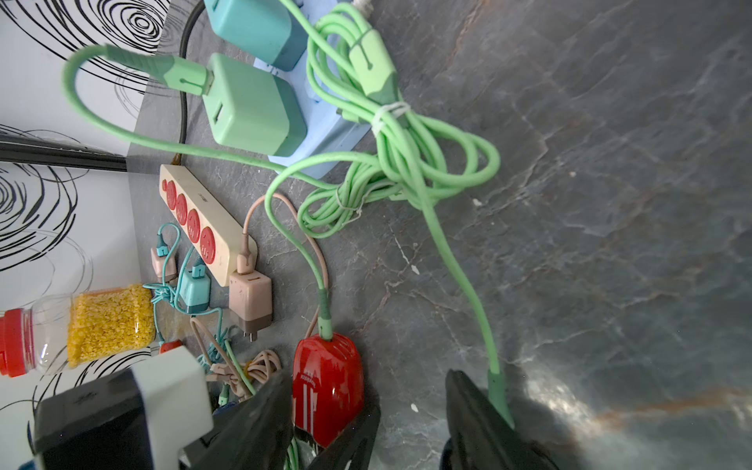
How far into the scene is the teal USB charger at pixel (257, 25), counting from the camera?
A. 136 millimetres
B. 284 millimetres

A. 136 millimetres

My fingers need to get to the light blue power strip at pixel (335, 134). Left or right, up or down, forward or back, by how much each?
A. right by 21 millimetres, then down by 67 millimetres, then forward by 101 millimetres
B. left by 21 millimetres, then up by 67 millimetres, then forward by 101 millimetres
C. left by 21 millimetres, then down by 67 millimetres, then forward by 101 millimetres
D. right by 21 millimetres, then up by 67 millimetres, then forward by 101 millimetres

B. left by 21 millimetres, then up by 67 millimetres, then forward by 101 millimetres

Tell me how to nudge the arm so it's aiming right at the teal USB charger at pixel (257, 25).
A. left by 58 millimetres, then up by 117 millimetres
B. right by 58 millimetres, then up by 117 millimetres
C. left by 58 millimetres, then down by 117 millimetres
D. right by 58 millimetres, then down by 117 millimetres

A. left by 58 millimetres, then up by 117 millimetres

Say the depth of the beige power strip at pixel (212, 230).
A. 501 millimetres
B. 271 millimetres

B. 271 millimetres

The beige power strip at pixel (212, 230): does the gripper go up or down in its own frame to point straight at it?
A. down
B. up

A. down

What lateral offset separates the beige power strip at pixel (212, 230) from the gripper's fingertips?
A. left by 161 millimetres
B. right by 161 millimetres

A. left by 161 millimetres

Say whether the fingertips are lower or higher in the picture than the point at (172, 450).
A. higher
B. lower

A. higher

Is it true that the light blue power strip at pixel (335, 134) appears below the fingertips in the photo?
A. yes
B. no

B. no

